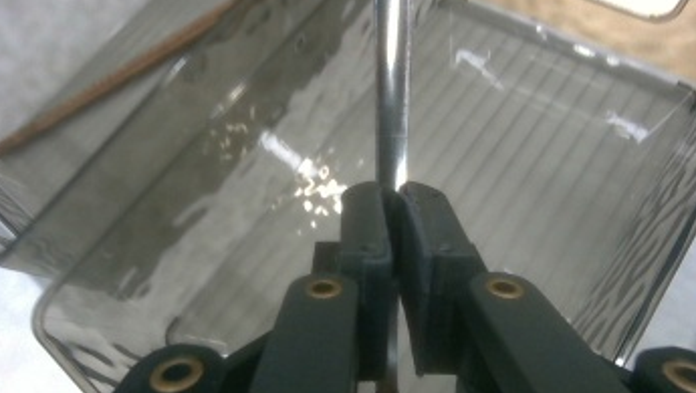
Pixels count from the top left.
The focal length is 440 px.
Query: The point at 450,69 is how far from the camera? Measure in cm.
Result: 25 cm
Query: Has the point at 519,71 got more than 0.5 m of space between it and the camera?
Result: No
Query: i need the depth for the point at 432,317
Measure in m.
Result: 0.08 m
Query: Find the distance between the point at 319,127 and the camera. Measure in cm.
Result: 24 cm
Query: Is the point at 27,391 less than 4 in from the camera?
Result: No
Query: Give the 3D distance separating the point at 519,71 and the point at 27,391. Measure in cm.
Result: 30 cm
